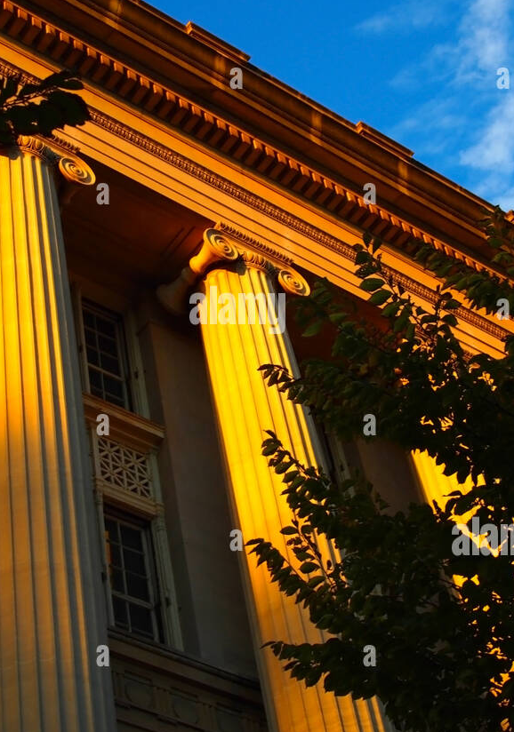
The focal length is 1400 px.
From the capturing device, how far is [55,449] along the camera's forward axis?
15278 mm

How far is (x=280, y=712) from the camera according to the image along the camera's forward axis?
16.3m

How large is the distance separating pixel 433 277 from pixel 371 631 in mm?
15462

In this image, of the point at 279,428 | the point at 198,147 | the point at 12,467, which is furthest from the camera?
the point at 198,147

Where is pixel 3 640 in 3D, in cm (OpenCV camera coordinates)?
(-242, 262, 1333)

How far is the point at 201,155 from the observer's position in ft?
75.6

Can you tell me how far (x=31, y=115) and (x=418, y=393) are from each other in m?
4.47

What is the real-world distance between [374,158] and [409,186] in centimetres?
87

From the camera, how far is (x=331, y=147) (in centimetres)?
2484

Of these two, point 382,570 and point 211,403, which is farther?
point 211,403

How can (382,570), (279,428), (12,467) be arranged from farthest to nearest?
(279,428)
(12,467)
(382,570)

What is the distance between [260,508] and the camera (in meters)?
18.1

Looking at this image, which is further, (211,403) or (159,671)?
(211,403)

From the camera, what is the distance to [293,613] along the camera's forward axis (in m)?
16.8

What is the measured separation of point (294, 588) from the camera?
12605 mm

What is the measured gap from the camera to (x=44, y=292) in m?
17.3

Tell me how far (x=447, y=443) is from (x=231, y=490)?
692 centimetres

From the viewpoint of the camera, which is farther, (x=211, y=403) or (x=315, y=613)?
(x=211, y=403)

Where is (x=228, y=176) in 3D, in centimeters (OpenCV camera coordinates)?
(-48, -316, 2325)

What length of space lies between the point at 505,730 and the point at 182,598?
8239mm

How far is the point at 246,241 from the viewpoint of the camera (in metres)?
22.5

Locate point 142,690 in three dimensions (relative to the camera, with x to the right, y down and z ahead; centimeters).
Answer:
(-135, 383, 1649)

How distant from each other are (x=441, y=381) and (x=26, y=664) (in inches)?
184
